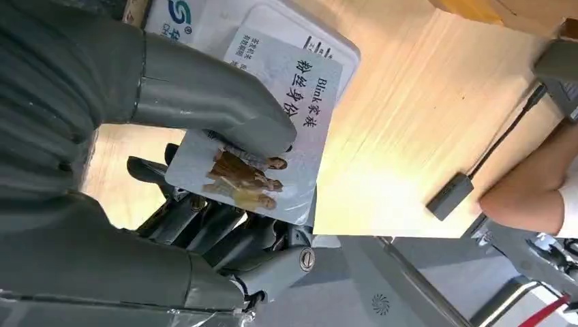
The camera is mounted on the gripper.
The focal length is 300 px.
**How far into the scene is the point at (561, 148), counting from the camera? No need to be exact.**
51 centimetres.

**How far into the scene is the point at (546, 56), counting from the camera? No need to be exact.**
35 centimetres.

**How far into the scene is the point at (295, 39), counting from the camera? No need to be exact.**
17 centimetres.

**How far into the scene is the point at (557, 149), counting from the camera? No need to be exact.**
51 centimetres.

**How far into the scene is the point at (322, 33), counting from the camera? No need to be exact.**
17 centimetres.

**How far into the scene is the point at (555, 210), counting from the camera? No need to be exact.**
47 centimetres.

